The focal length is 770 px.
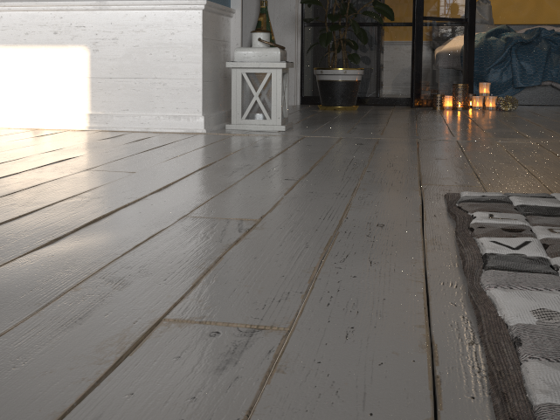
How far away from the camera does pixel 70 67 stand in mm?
3537

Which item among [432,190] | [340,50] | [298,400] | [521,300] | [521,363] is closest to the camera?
[298,400]

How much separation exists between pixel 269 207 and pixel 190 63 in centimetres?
191

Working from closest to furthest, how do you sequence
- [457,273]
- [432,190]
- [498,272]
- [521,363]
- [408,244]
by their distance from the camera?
[521,363] < [498,272] < [457,273] < [408,244] < [432,190]

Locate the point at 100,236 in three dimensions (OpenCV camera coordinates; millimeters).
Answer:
(-325, 47, 1392)

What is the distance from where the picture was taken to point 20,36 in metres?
3.55

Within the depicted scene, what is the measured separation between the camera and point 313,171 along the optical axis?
7.42 feet

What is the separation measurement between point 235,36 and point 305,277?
2.99 metres

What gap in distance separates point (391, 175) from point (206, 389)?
1486mm

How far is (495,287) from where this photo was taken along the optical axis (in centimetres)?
101

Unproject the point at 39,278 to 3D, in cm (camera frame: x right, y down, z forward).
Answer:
(-34, 10, 110)

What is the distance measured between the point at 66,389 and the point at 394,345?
0.35m

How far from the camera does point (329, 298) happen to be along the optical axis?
1028 mm

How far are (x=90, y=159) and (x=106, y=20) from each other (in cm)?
124

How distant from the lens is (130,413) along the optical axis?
2.28 feet

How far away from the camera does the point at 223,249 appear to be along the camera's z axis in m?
1.30

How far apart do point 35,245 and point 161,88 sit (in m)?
2.27

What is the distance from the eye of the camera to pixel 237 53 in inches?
142

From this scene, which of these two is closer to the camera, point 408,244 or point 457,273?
point 457,273

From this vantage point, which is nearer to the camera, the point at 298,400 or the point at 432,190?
the point at 298,400

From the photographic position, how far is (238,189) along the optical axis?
191 cm

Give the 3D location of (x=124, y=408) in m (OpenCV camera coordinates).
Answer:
(-0.14, 0.18, 0.70)

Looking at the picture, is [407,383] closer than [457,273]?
Yes
